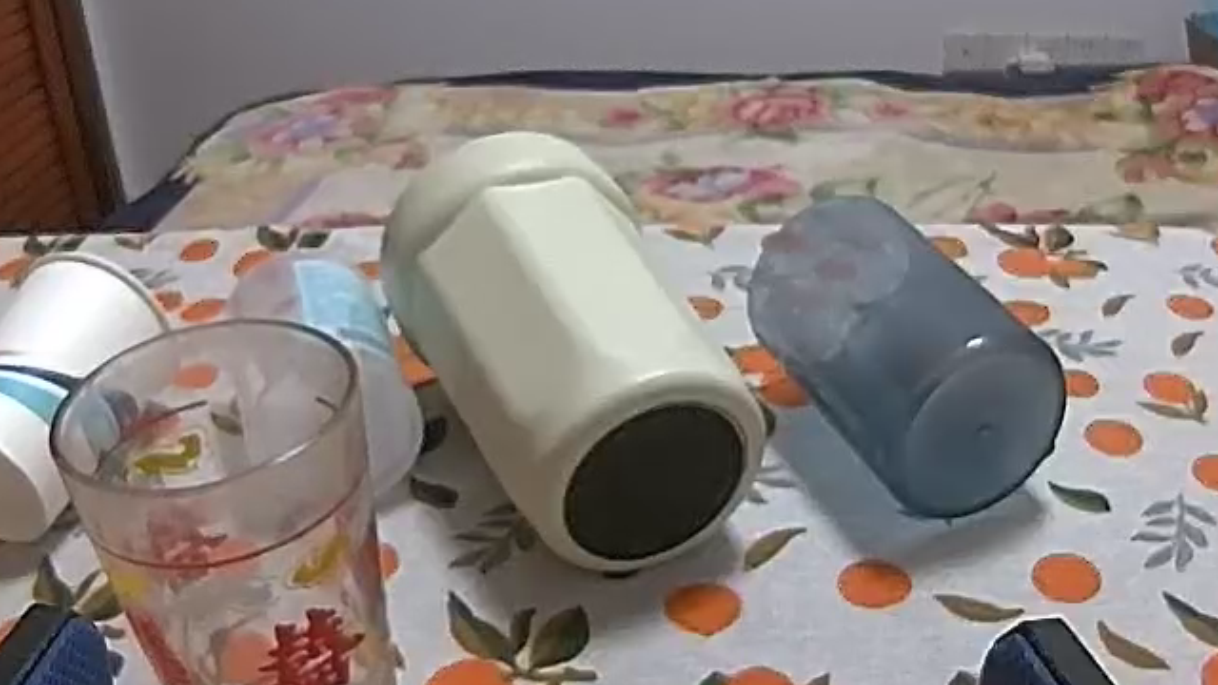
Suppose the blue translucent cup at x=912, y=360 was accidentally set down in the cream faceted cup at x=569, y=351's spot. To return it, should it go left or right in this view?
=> right
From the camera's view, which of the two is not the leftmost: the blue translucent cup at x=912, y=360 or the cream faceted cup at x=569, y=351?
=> the blue translucent cup
